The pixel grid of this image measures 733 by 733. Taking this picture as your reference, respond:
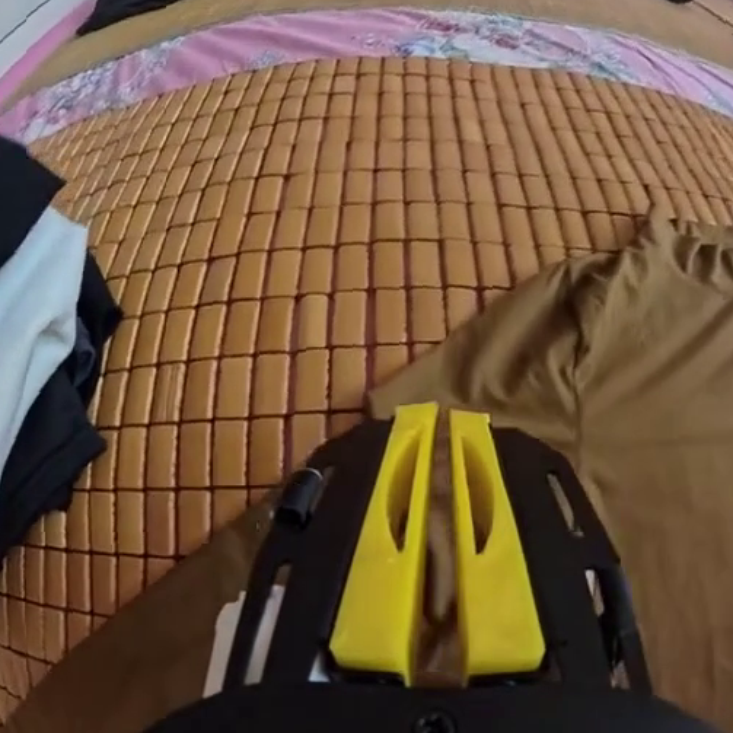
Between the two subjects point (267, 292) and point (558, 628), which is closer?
point (558, 628)

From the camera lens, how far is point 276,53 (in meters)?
0.484

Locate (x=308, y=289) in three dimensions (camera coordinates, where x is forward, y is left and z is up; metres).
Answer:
(0.307, 0.044, 0.057)

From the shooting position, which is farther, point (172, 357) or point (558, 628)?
point (172, 357)

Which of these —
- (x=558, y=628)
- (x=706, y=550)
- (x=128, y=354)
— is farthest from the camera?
(x=128, y=354)

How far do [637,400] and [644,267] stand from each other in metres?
0.125

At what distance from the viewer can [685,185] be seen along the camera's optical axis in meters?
0.338

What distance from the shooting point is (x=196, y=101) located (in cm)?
44.4

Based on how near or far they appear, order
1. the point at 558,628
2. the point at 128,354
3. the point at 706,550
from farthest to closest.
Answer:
the point at 128,354, the point at 706,550, the point at 558,628

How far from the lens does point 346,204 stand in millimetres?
342

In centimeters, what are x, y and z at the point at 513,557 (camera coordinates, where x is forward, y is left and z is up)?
(6.9, -2.7, -3.7)

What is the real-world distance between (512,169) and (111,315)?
36.8cm

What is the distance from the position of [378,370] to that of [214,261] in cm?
16.8

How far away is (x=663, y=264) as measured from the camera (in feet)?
0.956

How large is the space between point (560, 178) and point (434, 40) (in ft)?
1.074

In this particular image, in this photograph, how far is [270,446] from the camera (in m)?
0.264

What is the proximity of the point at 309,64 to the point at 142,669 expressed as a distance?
628 mm

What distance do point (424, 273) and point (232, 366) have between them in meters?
0.155

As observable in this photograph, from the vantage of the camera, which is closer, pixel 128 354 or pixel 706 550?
pixel 706 550

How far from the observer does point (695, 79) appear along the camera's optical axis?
447 mm

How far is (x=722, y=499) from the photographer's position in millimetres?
213

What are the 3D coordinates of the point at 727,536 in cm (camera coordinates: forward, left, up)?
(20.1, -25.6, -12.1)

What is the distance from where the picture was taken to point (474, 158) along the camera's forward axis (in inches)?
14.00
